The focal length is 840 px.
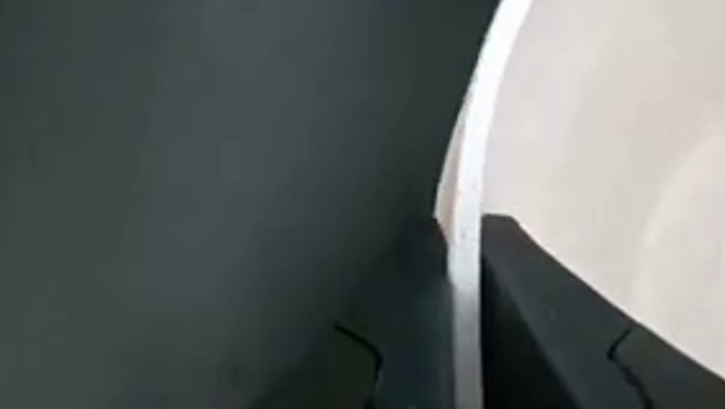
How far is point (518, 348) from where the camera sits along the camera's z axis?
0.256 ft

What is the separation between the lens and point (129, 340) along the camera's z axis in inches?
8.81

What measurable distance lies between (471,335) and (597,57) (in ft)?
0.206

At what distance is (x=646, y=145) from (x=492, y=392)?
3.03 inches

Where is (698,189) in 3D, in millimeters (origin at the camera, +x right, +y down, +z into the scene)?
(63, -3, 154)

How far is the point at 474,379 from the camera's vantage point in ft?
0.298

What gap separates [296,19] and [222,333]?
0.089 m

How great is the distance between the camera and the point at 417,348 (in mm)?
72

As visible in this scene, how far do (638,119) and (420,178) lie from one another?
93 millimetres

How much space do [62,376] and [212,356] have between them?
0.038 m

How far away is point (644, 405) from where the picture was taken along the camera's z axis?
62 millimetres

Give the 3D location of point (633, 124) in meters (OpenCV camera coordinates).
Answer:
(0.048, -0.014, 0.145)

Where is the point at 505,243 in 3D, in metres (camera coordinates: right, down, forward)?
(0.016, 0.004, 0.097)

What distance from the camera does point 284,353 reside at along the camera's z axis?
22.6 centimetres

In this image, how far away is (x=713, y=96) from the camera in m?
0.150

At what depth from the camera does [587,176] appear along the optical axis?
141 millimetres

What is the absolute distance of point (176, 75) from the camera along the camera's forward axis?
23.2cm
